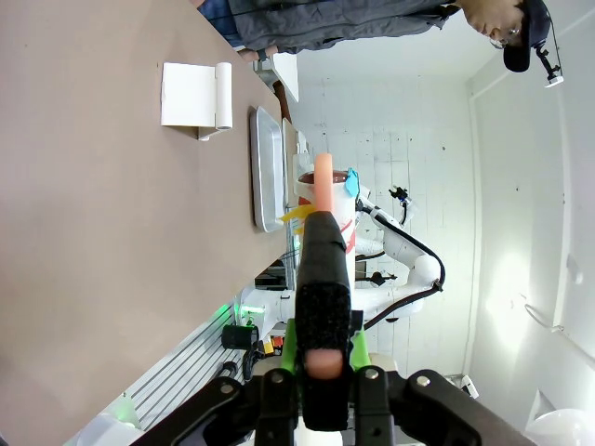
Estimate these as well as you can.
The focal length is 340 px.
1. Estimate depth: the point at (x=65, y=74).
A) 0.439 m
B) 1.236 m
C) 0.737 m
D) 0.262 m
D
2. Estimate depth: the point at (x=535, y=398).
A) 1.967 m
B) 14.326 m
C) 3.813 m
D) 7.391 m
A
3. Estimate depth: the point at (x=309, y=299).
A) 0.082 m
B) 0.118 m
B
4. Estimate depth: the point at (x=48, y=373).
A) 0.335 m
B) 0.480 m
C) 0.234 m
C
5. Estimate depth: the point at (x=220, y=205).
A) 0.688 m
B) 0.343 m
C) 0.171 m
A
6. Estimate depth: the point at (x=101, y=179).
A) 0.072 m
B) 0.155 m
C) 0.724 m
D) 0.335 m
D
